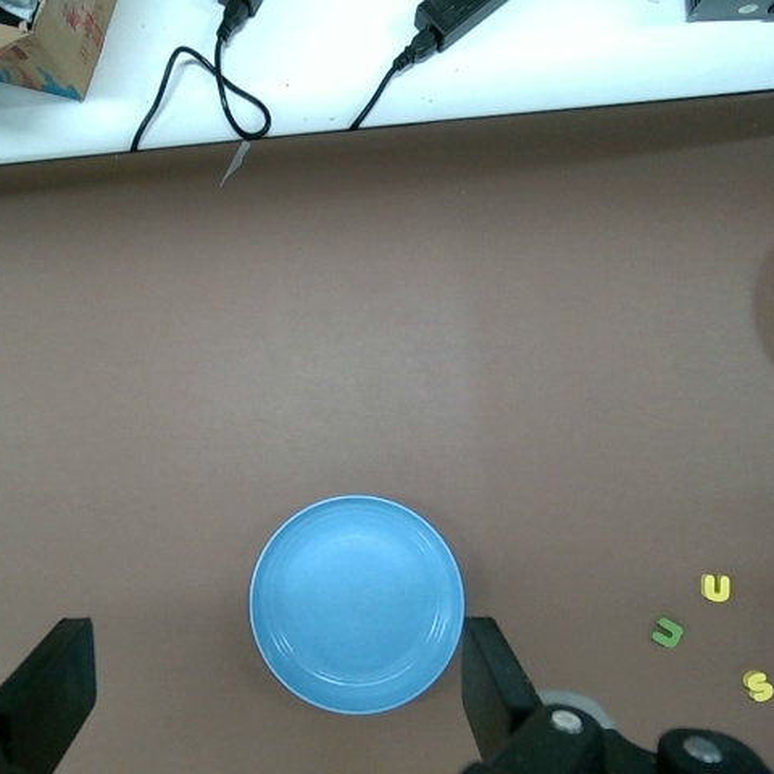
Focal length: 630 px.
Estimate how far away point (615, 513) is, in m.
0.600
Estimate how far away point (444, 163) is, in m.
0.643
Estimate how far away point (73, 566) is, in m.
0.607
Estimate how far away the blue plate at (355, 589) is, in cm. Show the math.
Physical size ≈ 19.9 cm
Edges: (357, 495), (357, 713)
Size in pixels = 713 − 495 = 218 px
Depth = focal length × physical size ÷ size in pixels = 630 × 19.9 ÷ 218 = 57.5 cm
